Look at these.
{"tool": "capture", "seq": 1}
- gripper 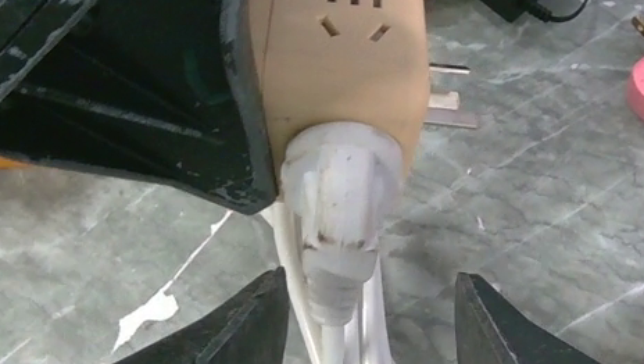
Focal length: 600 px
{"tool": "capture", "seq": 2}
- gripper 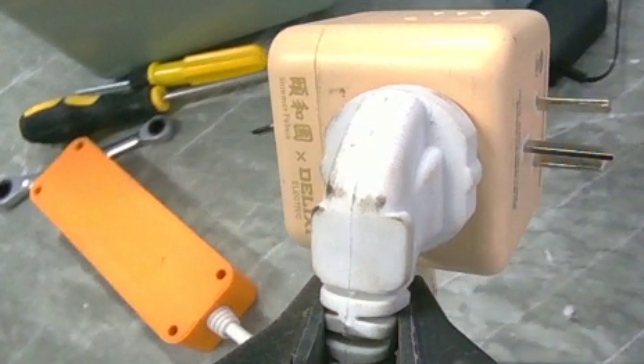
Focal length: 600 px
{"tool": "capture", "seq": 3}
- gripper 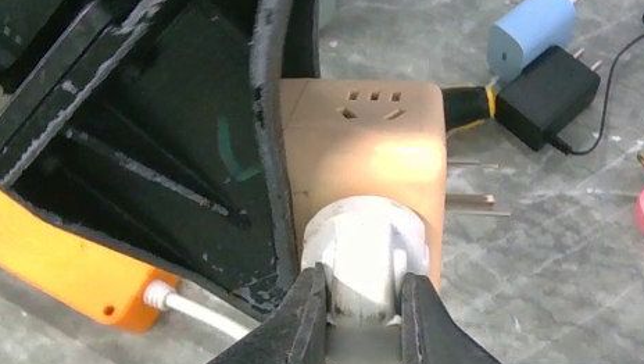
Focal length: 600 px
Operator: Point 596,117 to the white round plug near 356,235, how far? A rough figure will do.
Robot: roughly 250 mm
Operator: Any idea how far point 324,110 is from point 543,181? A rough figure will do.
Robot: roughly 198 mm
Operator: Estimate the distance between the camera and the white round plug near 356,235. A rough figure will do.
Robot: roughly 142 mm
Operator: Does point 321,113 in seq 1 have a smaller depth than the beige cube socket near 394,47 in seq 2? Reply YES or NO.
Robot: NO
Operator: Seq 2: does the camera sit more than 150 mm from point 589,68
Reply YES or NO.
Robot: YES
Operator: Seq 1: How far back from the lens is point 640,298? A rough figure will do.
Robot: roughly 223 mm
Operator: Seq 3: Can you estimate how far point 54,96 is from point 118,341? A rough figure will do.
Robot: roughly 240 mm
